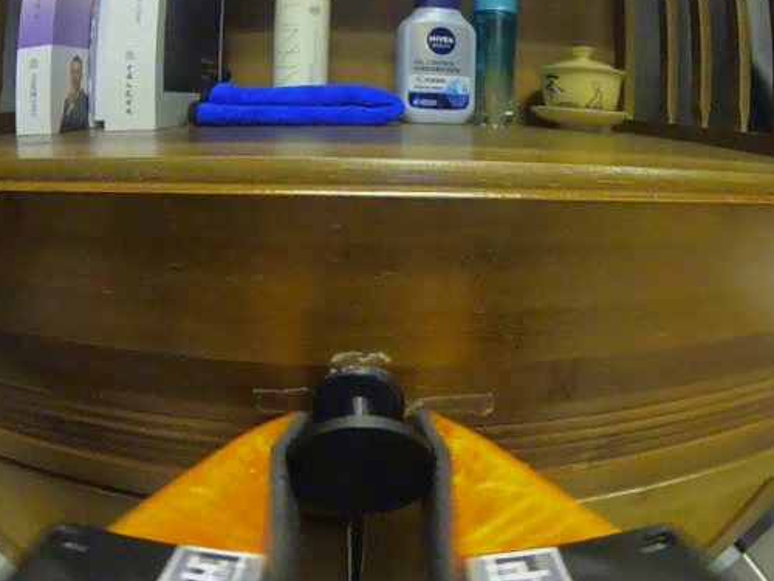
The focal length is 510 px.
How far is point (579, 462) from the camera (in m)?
0.150
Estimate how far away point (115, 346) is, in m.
0.138
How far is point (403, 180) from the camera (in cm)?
13.3
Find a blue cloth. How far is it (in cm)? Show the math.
Pixel: (332, 104)
Endpoints: (198, 104), (401, 104)
Size in the image = 401 - 198 = 203 px
Real size ≈ 12.8 cm
Distance = focal length · real size / size in the image = 510 · 12.8 / 203 = 32.2 cm
